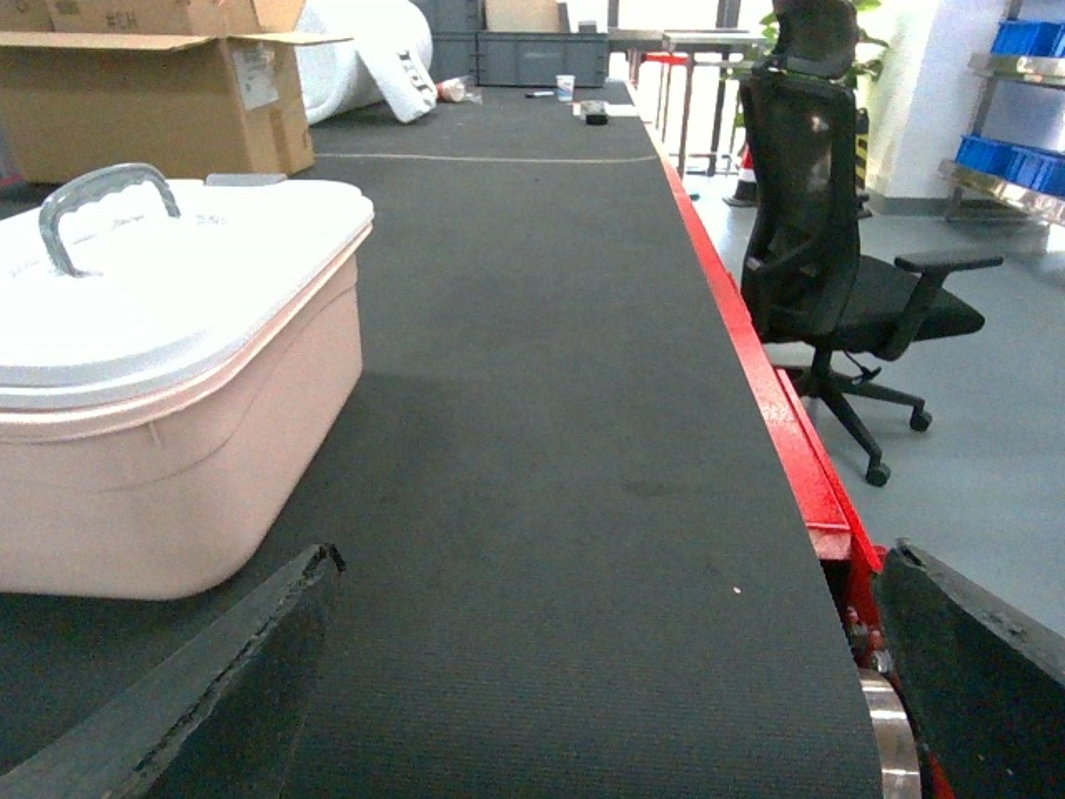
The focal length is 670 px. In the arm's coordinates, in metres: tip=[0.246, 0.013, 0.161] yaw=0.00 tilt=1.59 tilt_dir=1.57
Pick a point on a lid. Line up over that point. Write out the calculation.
Lid: at (253, 258)
Going straight down, the gripper lands: below the picture
Error right in the picture ~ -0.177 m
Error up in the picture ~ 0.292 m
Picture right, in the arm's axes = (cos(yaw), sin(yaw)) = (cos(0.00), sin(0.00)) = (1.000, 0.000)
Picture up, in the arm's axes = (-sin(yaw), cos(yaw)) = (0.000, 1.000)
Move = error right * picture right + error up * picture up = -0.177 * (1.000, 0.000) + 0.292 * (0.000, 1.000) = (-0.177, 0.292) m
New position = tip + move = (0.246, 0.013) + (-0.177, 0.292) = (0.069, 0.305) m
Length of the move = sqrt((-0.177)**2 + 0.292**2) = 0.341 m
Lined up before the move (within 0.02 m)? 0.341 >= 0.02, so no
